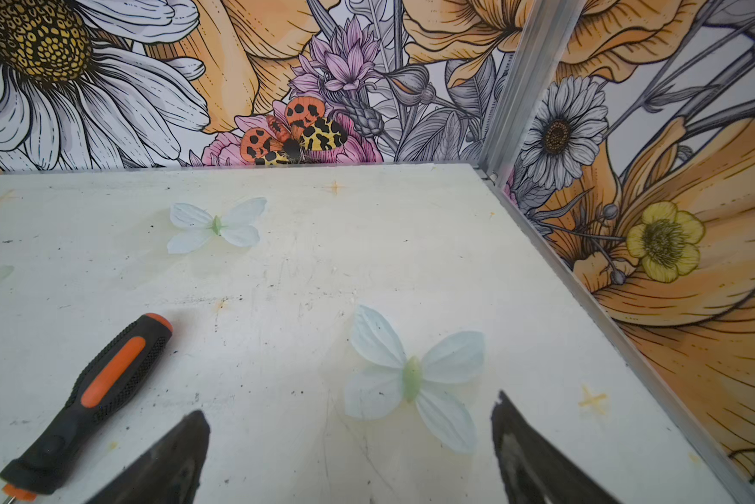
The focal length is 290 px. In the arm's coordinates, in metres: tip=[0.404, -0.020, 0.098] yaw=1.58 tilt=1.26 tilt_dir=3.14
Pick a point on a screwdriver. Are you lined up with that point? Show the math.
Screwdriver: pixel (114, 374)
Where the gripper would land if lowered vertically: (343, 485)
Offset right in the picture ≈ -0.137 m
Offset up in the picture ≈ 0.047 m
Picture right, in the arm's axes = (cos(yaw), sin(yaw)) = (cos(1.58), sin(1.58)) = (-0.009, 1.000)
Picture up, in the arm's axes = (-sin(yaw), cos(yaw)) = (-1.000, -0.009)
Move = offset right × picture right + offset up × picture up = -0.137 × (-0.009, 1.000) + 0.047 × (-1.000, -0.009) = (-0.046, -0.137) m
Target = tip + move = (0.404, -0.020) + (-0.046, -0.137) = (0.358, -0.157) m
Length of the move = √((-0.046)² + (-0.137)²) = 0.145 m
Lined up (within 0.02 m)? 0.145 ≥ 0.02, so no
